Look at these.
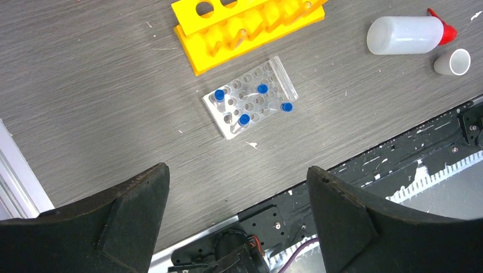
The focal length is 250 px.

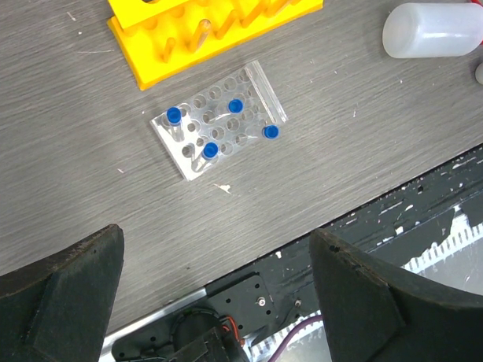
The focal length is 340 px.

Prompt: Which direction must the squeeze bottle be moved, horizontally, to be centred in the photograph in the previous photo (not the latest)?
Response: left

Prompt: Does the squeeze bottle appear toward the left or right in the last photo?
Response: right

